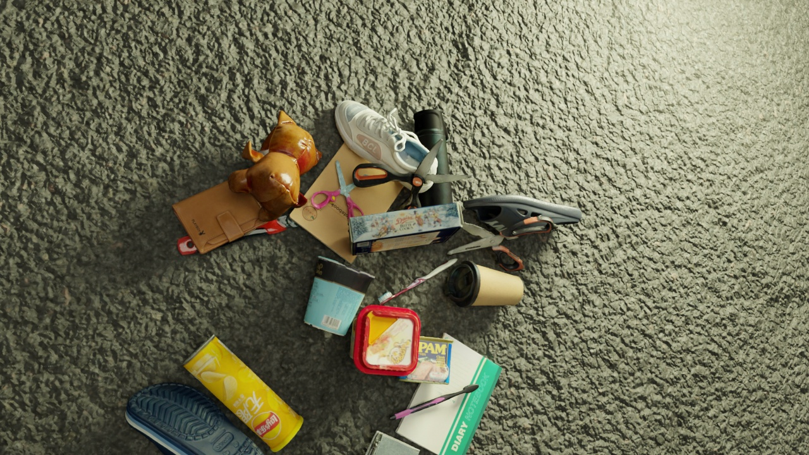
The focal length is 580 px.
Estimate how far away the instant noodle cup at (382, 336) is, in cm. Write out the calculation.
Opposite edges: (386, 305), (386, 375)
True size parallel to the image plane ≈ 12.4 cm
Size in the image = 375 - 305 = 70 px
Depth = focal length × true size / size in the image = 580 × 12.4 / 70 = 102.7 cm
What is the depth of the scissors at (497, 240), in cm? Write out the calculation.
Opposite edges: (449, 253), (554, 224)
True size parallel to the image plane ≈ 21.6 cm
Size in the image = √((554 - 449)² + (253 - 224)²) = 109 px
Depth = focal length × true size / size in the image = 580 × 21.6 / 109 = 114.9 cm
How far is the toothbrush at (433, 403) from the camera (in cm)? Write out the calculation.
Opposite edges: (389, 419), (478, 385)
True size parallel to the image plane ≈ 18.1 cm
Size in the image = √((478 - 389)² + (419 - 385)²) = 95 px
Depth = focal length × true size / size in the image = 580 × 18.1 / 95 = 110.5 cm
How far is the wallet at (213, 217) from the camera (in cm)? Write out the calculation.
Opposite edges: (185, 230), (255, 199)
True size parallel to the image plane ≈ 13.2 cm
Size in the image = √((255 - 185)² + (230 - 199)²) = 77 px
Depth = focal length × true size / size in the image = 580 × 13.2 / 77 = 99.4 cm
